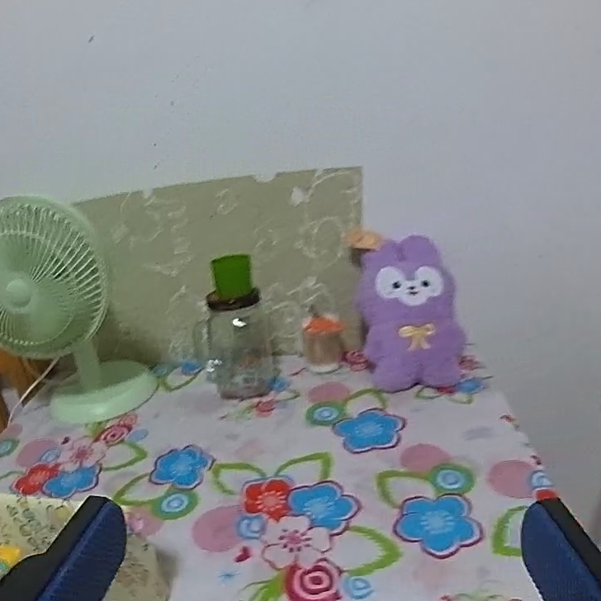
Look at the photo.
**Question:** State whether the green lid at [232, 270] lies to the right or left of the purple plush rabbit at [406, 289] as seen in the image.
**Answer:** left

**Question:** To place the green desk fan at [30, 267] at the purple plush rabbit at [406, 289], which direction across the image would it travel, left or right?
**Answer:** right

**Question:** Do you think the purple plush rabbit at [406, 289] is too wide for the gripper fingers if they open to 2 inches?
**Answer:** yep

